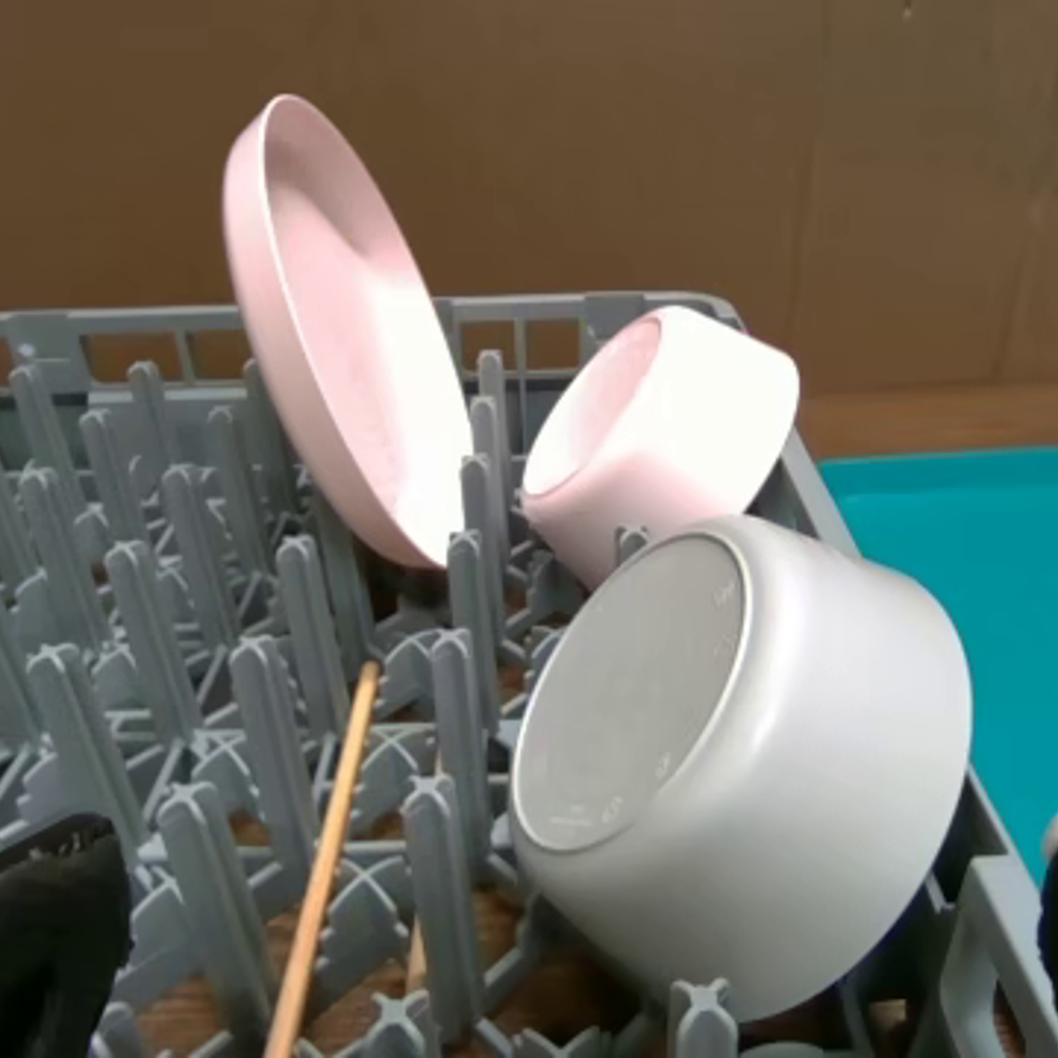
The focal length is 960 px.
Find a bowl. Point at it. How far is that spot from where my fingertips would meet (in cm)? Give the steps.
Where the fingertips would meet: pixel (582, 869), depth ≈ 9.5 cm
Bowl: pixel (742, 747), depth ≈ 18.0 cm
Forward = object depth - fingertip depth = 18.0 - 9.5 = 8.5 cm
Right of the fingertips ≈ 2.9 cm
Down from the fingertips ≈ 0.7 cm
Total distance = sqrt(forward^2 + right^2 + down^2) = sqrt(8.5^2 + 2.9^2 + 0.7^2) = 9.0 cm
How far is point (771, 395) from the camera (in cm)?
32.4
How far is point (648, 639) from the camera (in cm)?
22.1
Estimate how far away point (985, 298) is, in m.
0.603
